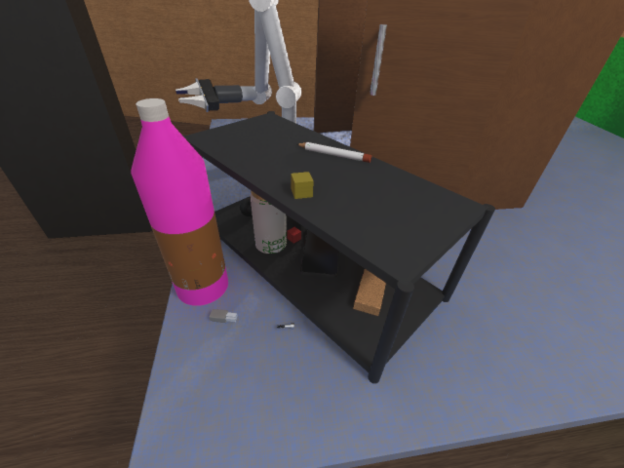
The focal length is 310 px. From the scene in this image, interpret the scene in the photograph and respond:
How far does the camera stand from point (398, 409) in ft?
1.333

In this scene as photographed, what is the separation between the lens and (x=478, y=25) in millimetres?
508

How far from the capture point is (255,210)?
0.534 metres

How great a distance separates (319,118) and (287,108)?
24.2cm

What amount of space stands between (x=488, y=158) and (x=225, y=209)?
581mm

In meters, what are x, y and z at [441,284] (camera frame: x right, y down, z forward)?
(0.237, 0.092, 0.574)

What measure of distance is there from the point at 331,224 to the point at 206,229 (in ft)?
0.598

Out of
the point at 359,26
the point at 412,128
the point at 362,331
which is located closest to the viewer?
the point at 362,331

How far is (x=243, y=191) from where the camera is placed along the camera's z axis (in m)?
0.787

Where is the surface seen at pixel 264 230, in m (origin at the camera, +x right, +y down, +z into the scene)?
(-0.084, -0.006, 0.555)

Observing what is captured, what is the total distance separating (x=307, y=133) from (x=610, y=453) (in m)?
1.514

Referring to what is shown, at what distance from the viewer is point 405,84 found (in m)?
0.576

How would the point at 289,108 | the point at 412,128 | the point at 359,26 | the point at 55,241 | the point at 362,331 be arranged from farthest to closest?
the point at 55,241
the point at 359,26
the point at 289,108
the point at 412,128
the point at 362,331

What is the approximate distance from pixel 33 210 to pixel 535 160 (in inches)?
88.60

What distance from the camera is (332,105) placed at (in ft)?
3.400

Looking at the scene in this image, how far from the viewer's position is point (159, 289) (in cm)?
158.2

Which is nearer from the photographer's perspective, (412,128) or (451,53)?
(451,53)

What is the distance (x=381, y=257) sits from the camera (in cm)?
34.0

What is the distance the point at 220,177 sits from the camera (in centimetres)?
83.4

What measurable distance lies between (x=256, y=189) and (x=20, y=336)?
157.6cm

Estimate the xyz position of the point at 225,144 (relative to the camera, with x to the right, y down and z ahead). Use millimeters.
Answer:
(-149, -155, 543)

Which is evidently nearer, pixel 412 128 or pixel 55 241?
pixel 412 128
